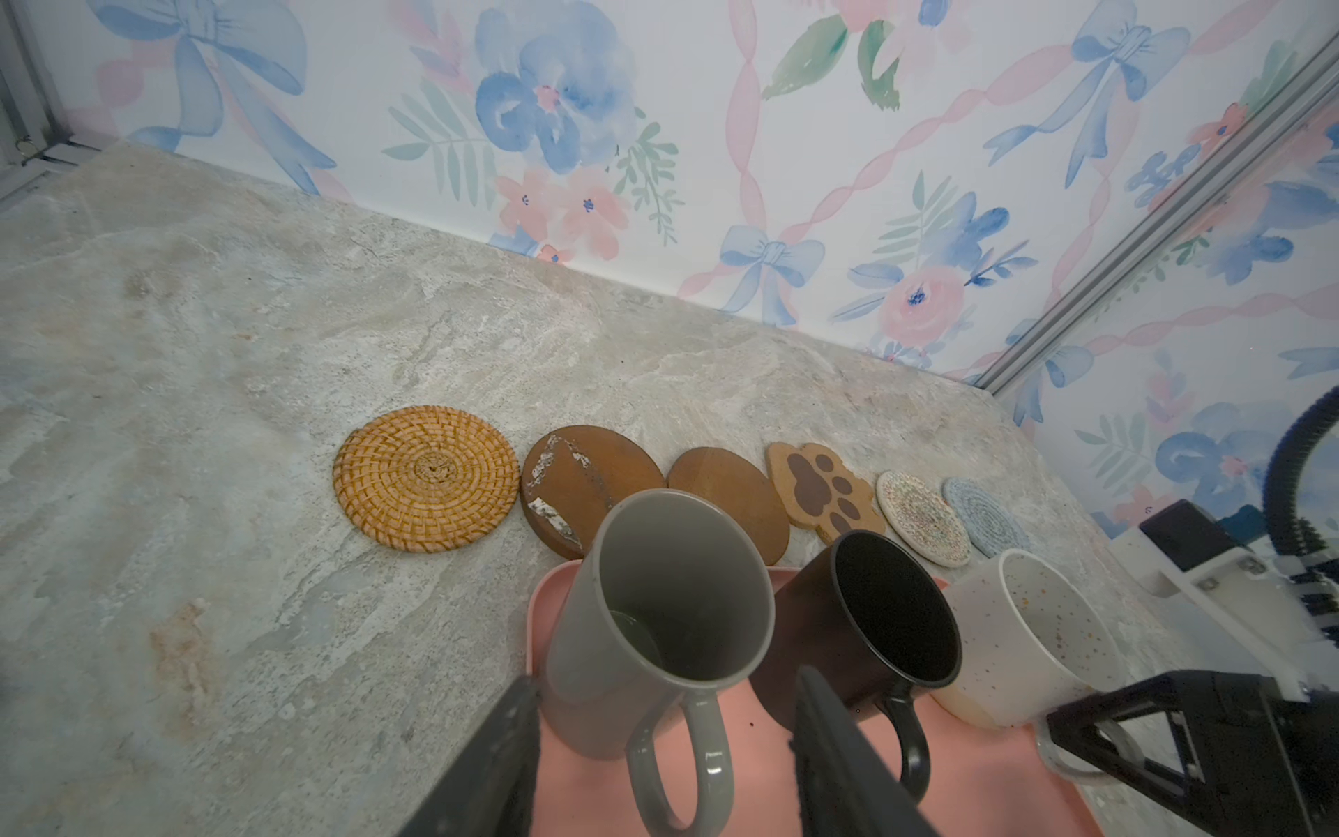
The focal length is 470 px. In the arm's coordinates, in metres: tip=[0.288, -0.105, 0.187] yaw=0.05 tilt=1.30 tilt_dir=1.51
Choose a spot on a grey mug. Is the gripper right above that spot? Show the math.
Grey mug: at (676, 559)
Spot straight below the gripper: below the picture
Gap right in the picture: about 0.051 m
Gap up in the picture: about 0.099 m
Picture right, in the arm's axes = (cos(yaw), sin(yaw)) = (cos(0.05), sin(0.05)) = (0.999, 0.050)
Picture up, in the arm's axes = (-sin(yaw), cos(yaw)) = (-0.050, 0.999)
Move = gap right * picture right + gap up * picture up = 0.051 * (0.999, 0.050) + 0.099 * (-0.050, 0.999) = (0.046, 0.101) m
Target = tip + move = (0.288, -0.105) + (0.046, 0.101) = (0.334, -0.004) m
Length of the move = sqrt(0.046^2 + 0.101^2) = 0.111 m
Lined up (within 0.02 m)? 0.111 >= 0.02, so no
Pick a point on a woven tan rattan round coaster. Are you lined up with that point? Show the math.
Woven tan rattan round coaster: at (425, 469)
Spot straight below the gripper: below the picture
Gap right in the picture: about -0.091 m
Gap up in the picture: about 0.171 m
Picture right, in the arm's axes = (cos(yaw), sin(yaw)) = (cos(0.05), sin(0.05)) = (0.999, 0.050)
Picture up, in the arm's axes = (-sin(yaw), cos(yaw)) = (-0.050, 0.999)
Move = gap right * picture right + gap up * picture up = -0.091 * (0.999, 0.050) + 0.171 * (-0.050, 0.999) = (-0.099, 0.166) m
Target = tip + move = (0.288, -0.105) + (-0.099, 0.166) = (0.189, 0.061) m
Length of the move = sqrt((-0.099)^2 + 0.166^2) = 0.193 m
Lined up (within 0.02 m)? 0.193 >= 0.02, so no
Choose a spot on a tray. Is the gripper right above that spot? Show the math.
Tray: at (992, 794)
Spot straight below the gripper: below the picture
Gap right in the picture: about 0.310 m
Gap up in the picture: about 0.035 m
Picture right, in the arm's axes = (cos(yaw), sin(yaw)) = (cos(0.05), sin(0.05)) = (0.999, 0.050)
Picture up, in the arm's axes = (-sin(yaw), cos(yaw)) = (-0.050, 0.999)
Move = gap right * picture right + gap up * picture up = 0.310 * (0.999, 0.050) + 0.035 * (-0.050, 0.999) = (0.308, 0.050) m
Target = tip + move = (0.288, -0.105) + (0.308, 0.050) = (0.596, -0.055) m
Length of the move = sqrt(0.308^2 + 0.050^2) = 0.312 m
Lined up (within 0.02 m)? 0.312 >= 0.02, so no
